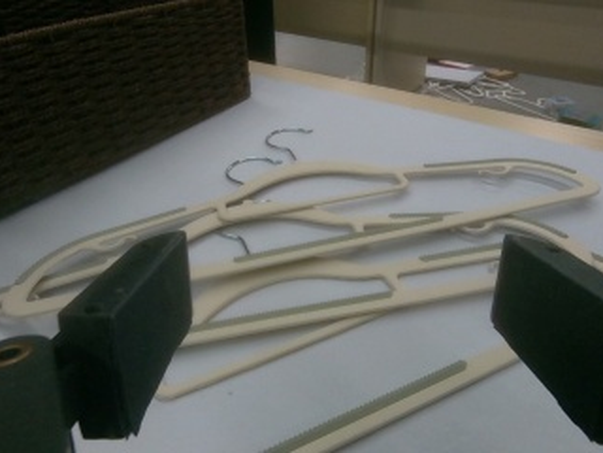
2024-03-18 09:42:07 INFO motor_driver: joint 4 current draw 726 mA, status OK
1. I want to know how far the ribbed bar seen at <377, 401> is from point <25, 59>. (Unit: inches)
Somewhere around 13.4 in.
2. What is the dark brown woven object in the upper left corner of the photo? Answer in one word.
Basket
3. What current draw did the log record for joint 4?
The log recorded a current draw of 726 mA for joint 4.
4. Which is closer to where the photo was taken from, point <415, 265> or the ribbed bar seen at <377, 401>?
The nearer one is the ribbed bar seen at <377, 401>.
5. Give me the range from the camera to point <594, 116>. (Unit: inches)
67.3 in or so.
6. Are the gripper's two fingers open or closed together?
The gripper's fingers are open, with a wide gap between them.
7. quick check: point <556, 380> or point <172, 176> closer to cam?
Going with point <556, 380>.
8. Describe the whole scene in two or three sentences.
Several cream-coloured clothes hangers with grey-green ribbed strips and metal hooks lie overlapping on a white surface. A dark brown woven object stands at the upper left, and two dark gripper fingers reach in from the sides. In the background at the upper right, more thin white items lie in a cluttered area beyond the edge of the surface.
